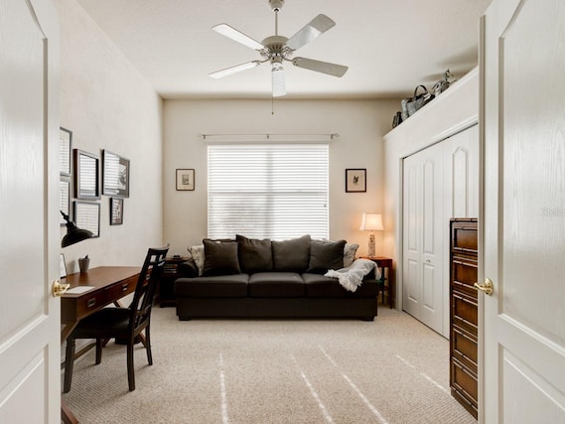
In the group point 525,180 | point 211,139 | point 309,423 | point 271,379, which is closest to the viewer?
point 525,180

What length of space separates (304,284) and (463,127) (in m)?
2.24

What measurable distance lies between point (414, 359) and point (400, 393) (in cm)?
65

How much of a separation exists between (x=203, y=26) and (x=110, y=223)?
201 cm

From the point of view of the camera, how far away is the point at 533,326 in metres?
1.08

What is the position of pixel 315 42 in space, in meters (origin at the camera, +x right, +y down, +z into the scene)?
(0.31, -1.61, 3.45)

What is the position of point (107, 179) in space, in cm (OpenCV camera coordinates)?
(-166, -31, 339)

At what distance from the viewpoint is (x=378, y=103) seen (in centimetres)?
528

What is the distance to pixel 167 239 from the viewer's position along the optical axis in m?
5.20

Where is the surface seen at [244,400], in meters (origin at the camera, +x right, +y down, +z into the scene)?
(-0.24, 1.19, 2.29)

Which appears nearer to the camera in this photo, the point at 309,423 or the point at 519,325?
the point at 519,325

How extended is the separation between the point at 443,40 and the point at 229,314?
3526mm

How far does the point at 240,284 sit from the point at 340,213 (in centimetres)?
193

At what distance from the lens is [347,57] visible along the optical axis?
3801mm

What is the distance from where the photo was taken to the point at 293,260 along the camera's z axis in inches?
186

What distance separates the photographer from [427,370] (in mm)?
2779

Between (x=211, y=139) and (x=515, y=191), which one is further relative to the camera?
(x=211, y=139)

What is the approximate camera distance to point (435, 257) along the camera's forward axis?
3.78 meters

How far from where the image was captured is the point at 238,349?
10.5 feet

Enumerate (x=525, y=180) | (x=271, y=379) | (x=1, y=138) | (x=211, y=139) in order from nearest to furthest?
1. (x=1, y=138)
2. (x=525, y=180)
3. (x=271, y=379)
4. (x=211, y=139)

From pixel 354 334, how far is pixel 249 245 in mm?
1754

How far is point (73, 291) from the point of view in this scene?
6.89 feet

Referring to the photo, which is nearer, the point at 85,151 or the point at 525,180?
the point at 525,180
